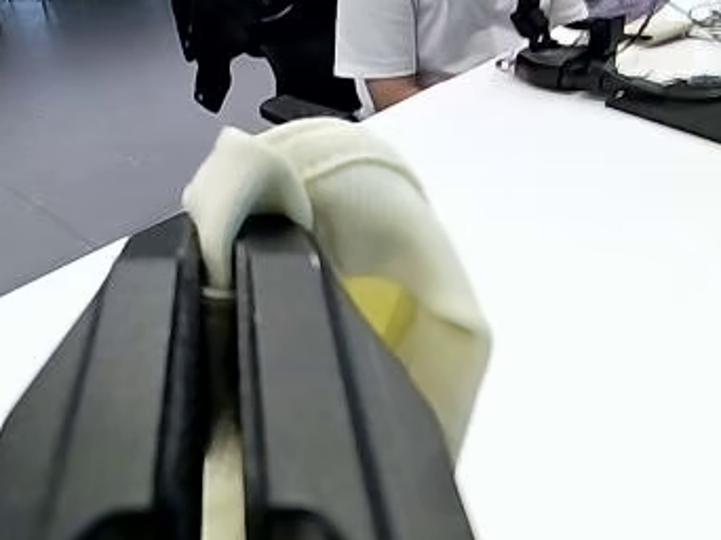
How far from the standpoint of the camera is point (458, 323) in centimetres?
10.9

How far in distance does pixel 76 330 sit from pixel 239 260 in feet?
0.067

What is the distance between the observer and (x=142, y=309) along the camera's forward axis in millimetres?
67

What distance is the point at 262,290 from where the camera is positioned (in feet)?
0.227

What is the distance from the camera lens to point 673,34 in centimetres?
97.0

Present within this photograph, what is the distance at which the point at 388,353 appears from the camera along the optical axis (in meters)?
0.068

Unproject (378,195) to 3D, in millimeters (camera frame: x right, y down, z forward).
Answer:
(3, -12, 101)

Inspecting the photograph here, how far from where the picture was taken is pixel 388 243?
0.103m

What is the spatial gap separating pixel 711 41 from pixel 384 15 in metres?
0.462

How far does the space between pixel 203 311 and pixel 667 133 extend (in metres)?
0.750

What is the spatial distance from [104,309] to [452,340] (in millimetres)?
60

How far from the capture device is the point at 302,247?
77 mm

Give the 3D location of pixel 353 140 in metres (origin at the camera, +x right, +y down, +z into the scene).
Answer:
(-0.001, -0.021, 0.103)

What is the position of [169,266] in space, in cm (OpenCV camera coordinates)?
(-2.2, 0.0, 7.2)

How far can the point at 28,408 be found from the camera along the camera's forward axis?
59 mm

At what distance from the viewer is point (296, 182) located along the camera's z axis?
0.287ft
